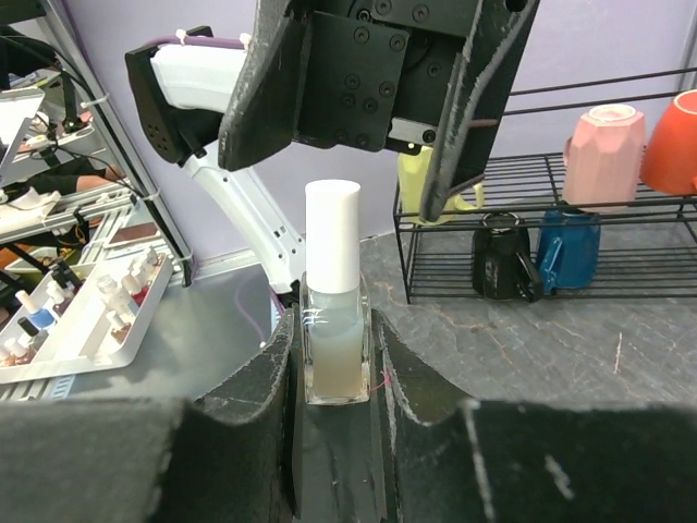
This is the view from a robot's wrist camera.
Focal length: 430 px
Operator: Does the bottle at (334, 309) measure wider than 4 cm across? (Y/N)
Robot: N
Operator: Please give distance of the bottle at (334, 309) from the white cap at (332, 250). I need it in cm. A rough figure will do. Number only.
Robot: 2
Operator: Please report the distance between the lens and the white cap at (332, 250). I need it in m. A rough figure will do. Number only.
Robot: 0.12
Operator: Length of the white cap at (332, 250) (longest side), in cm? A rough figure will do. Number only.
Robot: 3
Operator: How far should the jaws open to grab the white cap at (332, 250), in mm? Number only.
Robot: 15
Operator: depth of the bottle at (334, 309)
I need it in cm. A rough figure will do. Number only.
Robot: 13
